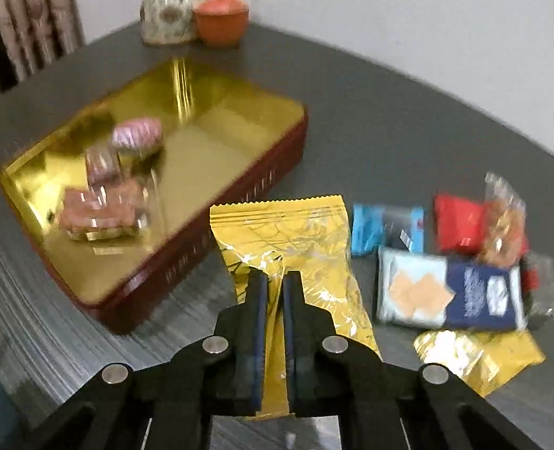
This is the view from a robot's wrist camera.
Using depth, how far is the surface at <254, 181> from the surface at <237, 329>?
Somewhere around 16.3 centimeters.

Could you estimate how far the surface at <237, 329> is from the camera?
About 8.5 centimeters from the camera.

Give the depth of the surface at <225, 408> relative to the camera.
Somewhere near 6.7 centimeters.

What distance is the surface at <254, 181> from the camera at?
The surface at <254, 181> sits about 23.7 centimeters away.

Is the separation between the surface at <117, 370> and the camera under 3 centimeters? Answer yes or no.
no

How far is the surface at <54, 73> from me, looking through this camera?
Roughly 39.1 centimeters from the viewpoint.

